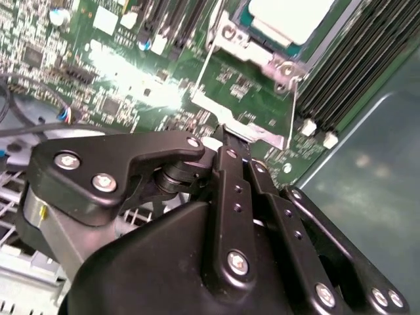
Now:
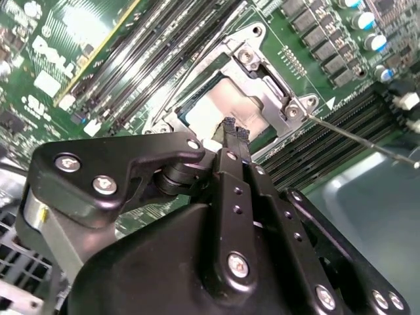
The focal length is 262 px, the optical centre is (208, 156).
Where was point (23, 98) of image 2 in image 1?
[87, 45]
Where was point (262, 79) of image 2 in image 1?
out of view
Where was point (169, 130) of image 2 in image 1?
[234, 30]
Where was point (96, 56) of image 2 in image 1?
out of view
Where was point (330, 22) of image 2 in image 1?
out of view
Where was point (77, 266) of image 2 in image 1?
on the gripper
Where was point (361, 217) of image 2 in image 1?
out of view
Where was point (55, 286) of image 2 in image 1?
hidden
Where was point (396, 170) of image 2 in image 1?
out of view
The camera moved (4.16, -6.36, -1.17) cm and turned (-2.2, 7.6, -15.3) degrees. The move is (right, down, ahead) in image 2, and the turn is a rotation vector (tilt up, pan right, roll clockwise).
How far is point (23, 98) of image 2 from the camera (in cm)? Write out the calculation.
In image 1: (87, 45)
Lens distortion: small
Corrected for the turn = (87, 45) rotated by (2.2, -7.6, 15.3) degrees = (78, -10)
Parallax in y = -10 - 98 = -108 px
Pixels from centre = -10 - 156 = -166 px
Depth = (focal length × move down - pixels from centre × move ahead) / parallax = (262 × (-6.36) - (-166) × (-1.17)) / (-108) = (-1666.32 - 194.22) / (-108) = -1860.54 / (-108) = 17.2 cm
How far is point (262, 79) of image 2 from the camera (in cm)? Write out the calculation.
In image 1: out of view, so can't triangulate
Depth ≈ 14.9 cm
